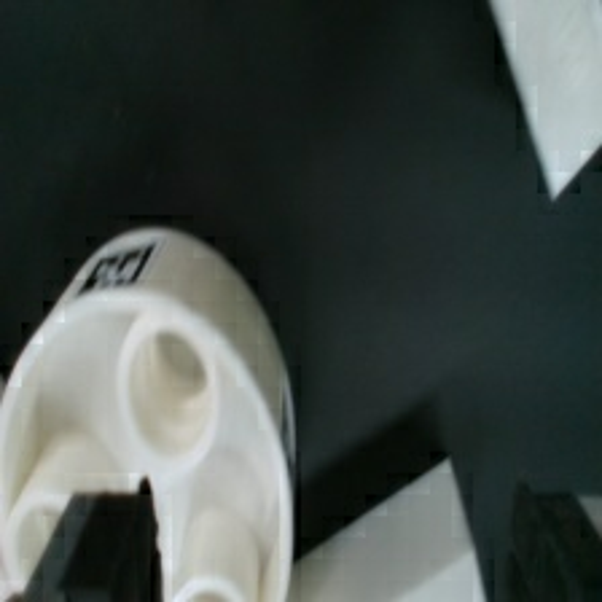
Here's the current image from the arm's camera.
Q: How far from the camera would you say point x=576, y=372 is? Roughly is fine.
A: Around 16 cm
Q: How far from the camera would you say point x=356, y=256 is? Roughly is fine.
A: Around 15 cm
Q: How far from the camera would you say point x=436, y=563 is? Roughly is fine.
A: Around 15 cm
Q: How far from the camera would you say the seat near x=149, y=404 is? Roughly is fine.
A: Around 15 cm
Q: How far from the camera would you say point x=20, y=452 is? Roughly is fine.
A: Around 14 cm
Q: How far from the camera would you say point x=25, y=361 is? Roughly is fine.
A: Around 13 cm
